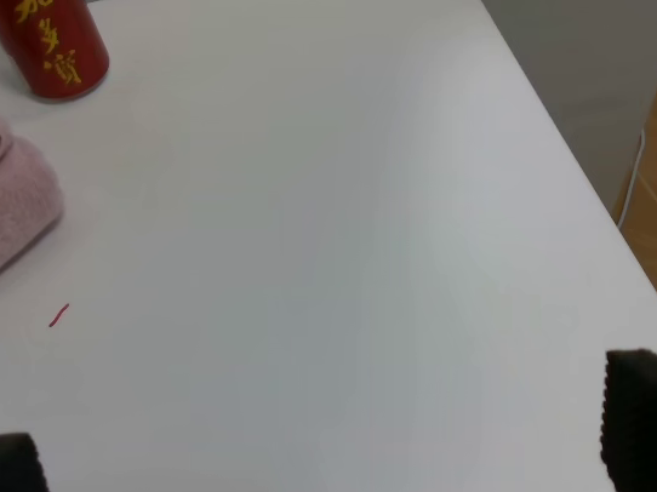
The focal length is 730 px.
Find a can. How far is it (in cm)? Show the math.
Location: (39, 18)
Endpoints: (4, 46), (84, 0)
Apparent size = √((84 - 4)² + (46 - 0)²) = 92 px
Physical size ≈ 5.6 cm
Distance from the camera = focal length · physical size / apparent size = 730 · 5.6 / 92 = 44.4 cm
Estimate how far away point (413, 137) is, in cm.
43.2
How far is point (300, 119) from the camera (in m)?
0.450
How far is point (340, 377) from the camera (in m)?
0.341
